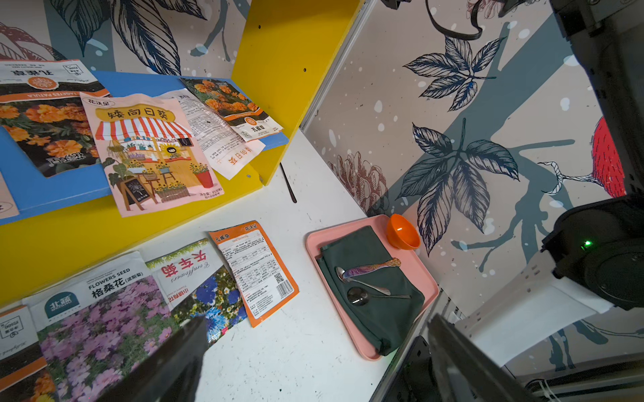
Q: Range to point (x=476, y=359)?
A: Point (x=476, y=359) sits about 0.070 meters away.
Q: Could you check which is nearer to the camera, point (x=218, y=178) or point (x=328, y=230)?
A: It's point (x=218, y=178).
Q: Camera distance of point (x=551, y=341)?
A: Maybe 0.546 meters.
